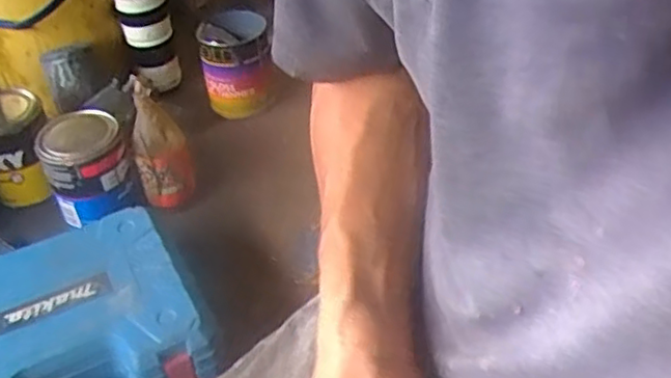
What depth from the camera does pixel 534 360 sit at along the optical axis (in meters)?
0.28

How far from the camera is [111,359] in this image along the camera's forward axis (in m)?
0.67

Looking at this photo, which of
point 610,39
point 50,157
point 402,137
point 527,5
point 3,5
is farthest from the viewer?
point 3,5

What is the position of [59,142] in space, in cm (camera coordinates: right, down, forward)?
(-32.6, -5.5, 82.6)

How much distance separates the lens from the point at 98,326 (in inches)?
26.46

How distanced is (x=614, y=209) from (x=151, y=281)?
548 mm

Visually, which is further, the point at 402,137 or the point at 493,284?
the point at 402,137

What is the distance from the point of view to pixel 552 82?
0.23 m

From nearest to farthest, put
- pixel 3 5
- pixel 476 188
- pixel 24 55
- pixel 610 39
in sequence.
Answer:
pixel 610 39 → pixel 476 188 → pixel 3 5 → pixel 24 55

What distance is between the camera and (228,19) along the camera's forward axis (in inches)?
40.90

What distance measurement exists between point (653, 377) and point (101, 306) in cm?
56.2

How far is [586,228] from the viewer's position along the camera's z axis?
0.27 meters

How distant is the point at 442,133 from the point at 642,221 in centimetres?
7.7

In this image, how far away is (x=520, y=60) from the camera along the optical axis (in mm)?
244

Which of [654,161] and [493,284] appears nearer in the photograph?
[654,161]

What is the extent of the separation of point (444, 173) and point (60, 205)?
0.70 m

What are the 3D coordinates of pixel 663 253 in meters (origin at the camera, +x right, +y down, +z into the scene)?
(0.105, 0.021, 0.234)

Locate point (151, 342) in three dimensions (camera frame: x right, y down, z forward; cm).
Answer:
(-17.2, 14.4, 65.7)

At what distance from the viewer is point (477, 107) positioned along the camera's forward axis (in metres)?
0.27

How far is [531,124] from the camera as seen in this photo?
0.25m

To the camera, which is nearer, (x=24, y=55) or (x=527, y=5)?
(x=527, y=5)

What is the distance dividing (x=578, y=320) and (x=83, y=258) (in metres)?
0.61

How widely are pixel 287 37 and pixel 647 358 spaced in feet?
0.82
